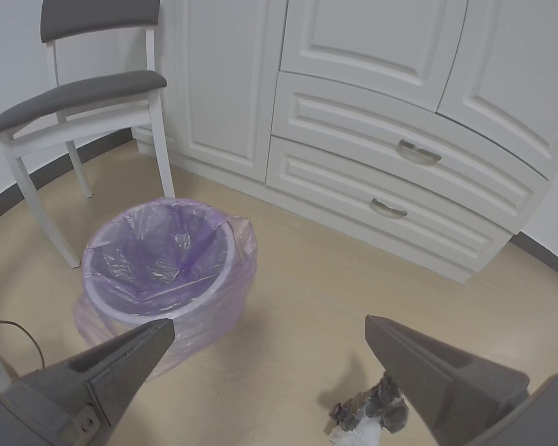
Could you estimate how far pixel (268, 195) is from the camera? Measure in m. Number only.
0.753
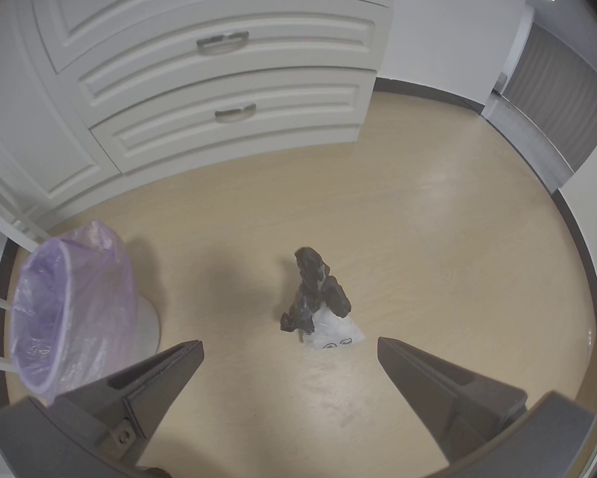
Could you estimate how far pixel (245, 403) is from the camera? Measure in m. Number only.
0.268
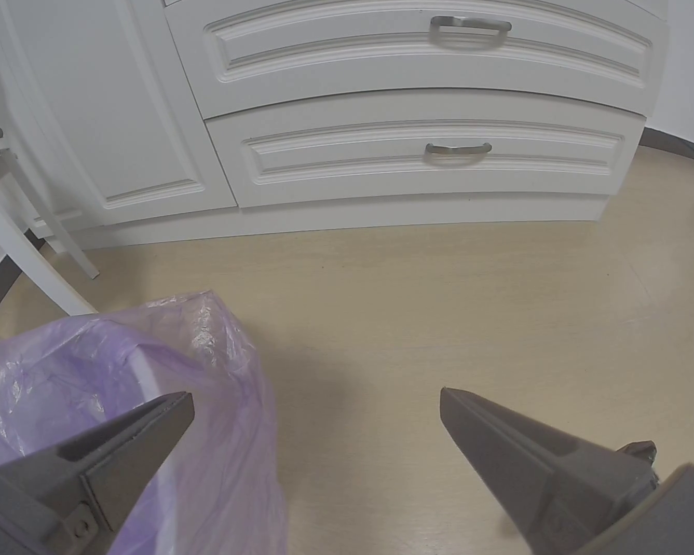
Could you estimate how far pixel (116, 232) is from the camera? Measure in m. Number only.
0.541
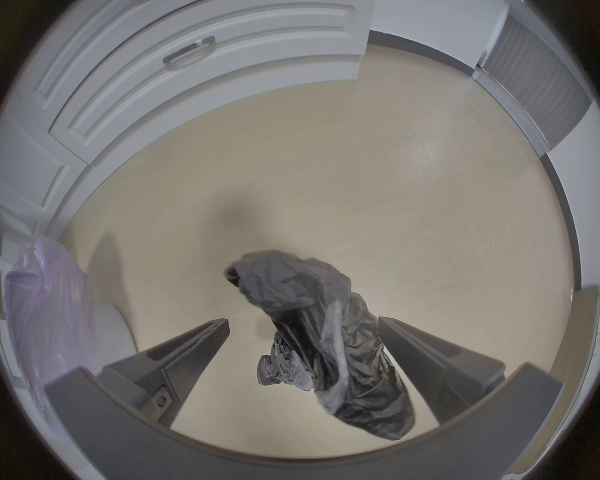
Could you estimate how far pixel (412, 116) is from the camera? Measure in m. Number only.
0.295
